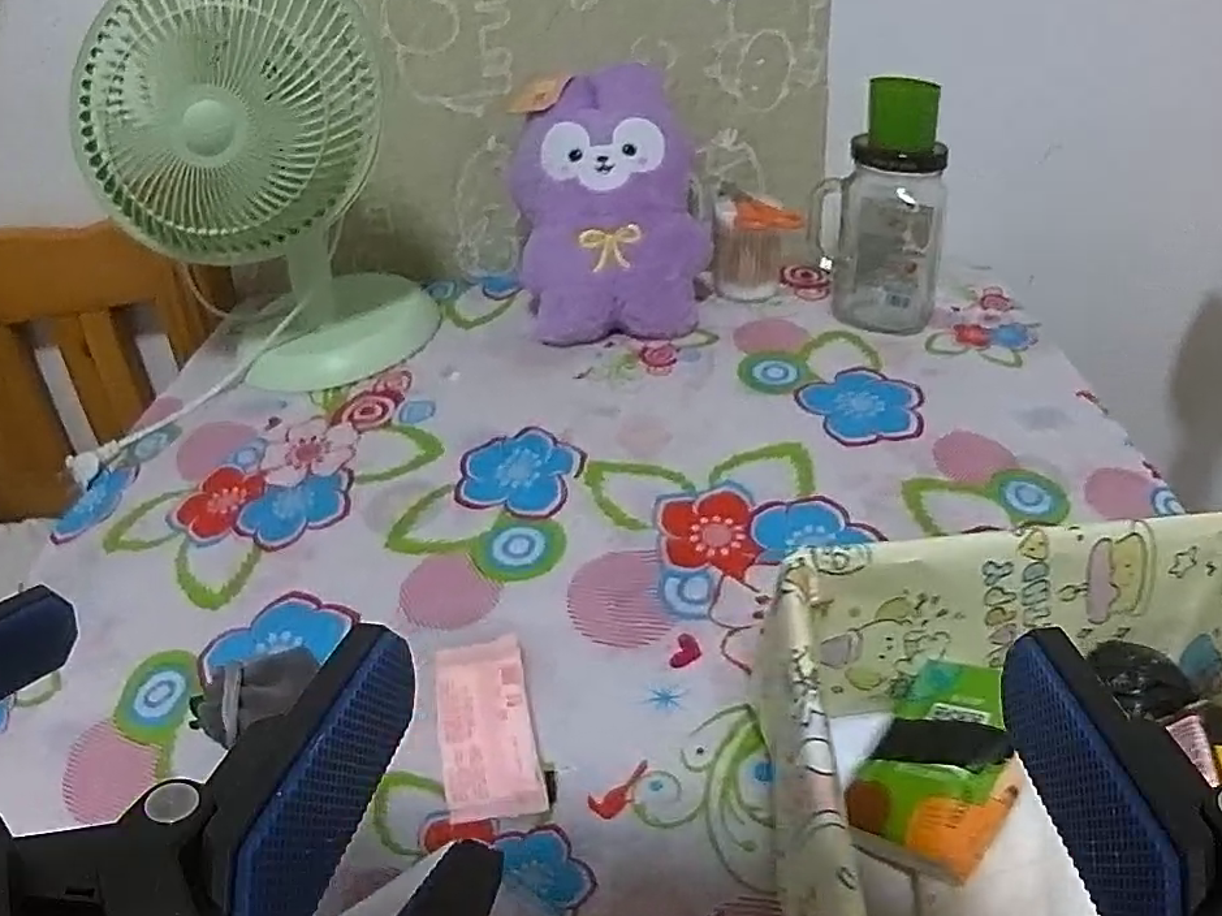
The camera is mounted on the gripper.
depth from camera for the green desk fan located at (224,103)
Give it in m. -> about 0.383 m
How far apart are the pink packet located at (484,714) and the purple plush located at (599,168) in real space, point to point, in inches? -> about 15.7 in
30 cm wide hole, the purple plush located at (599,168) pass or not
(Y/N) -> Y
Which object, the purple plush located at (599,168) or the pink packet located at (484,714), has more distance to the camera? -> the purple plush
